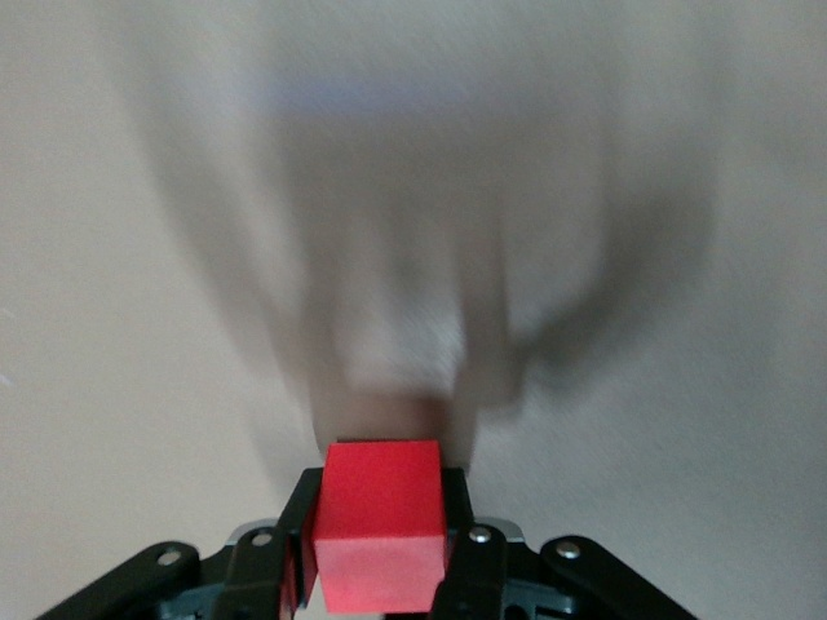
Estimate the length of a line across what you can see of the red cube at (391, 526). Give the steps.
Physical span ≈ 3.5 cm
Edge pixels: (312, 529), (447, 524)
Span in pixels = √((447 − 312)² + (529 − 524)²) = 135 px
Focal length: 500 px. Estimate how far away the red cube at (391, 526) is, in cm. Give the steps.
Distance = focal length × physical span ÷ span in pixels = 500 × 3.5 ÷ 135 = 13.0 cm
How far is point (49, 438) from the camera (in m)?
0.182
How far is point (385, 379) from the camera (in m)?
0.151
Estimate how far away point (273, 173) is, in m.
0.126
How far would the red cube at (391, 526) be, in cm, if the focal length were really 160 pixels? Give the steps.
Distance = focal length × physical span ÷ span in pixels = 160 × 3.5 ÷ 135 = 4.1 cm
